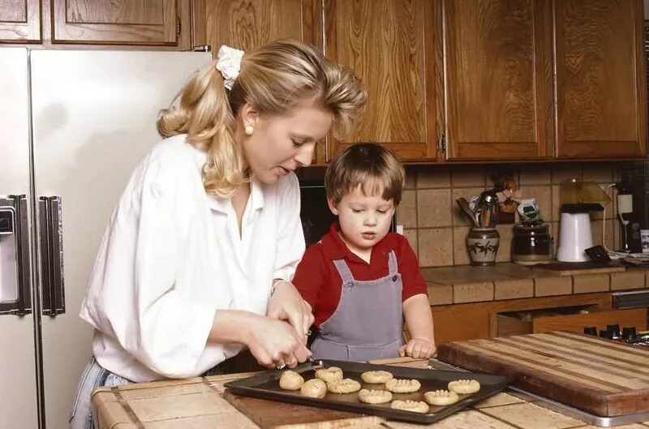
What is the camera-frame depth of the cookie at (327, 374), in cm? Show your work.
Edges: (315, 377), (342, 372)
Actual size across the line of sight ~ 4.4 cm
Size in pixels = sqrt((342 - 315)**2 + (377 - 372)**2) = 27 px
Focal length ~ 810 px
Distance from the camera = focal length * actual size / size in pixels = 810 * 4.4 / 27 = 132.0 cm
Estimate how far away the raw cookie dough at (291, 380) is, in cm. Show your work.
Edges: (279, 380), (304, 380)
Actual size across the line of sight ~ 3.8 cm
Size in pixels = 304 - 279 = 25 px
Distance from the camera = focal length * actual size / size in pixels = 810 * 3.8 / 25 = 123.1 cm
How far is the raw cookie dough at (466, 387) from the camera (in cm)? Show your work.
Edges: (447, 387), (480, 387)
Actual size across the line of sight ~ 4.7 cm
Size in pixels = 480 - 447 = 33 px
Distance from the camera = focal length * actual size / size in pixels = 810 * 4.7 / 33 = 115.4 cm
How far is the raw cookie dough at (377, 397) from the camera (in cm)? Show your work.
Edges: (357, 396), (392, 397)
Actual size across the line of sight ~ 4.8 cm
Size in pixels = sqrt((392 - 357)**2 + (397 - 396)**2) = 35 px
Distance from the camera = focal length * actual size / size in pixels = 810 * 4.8 / 35 = 111.1 cm
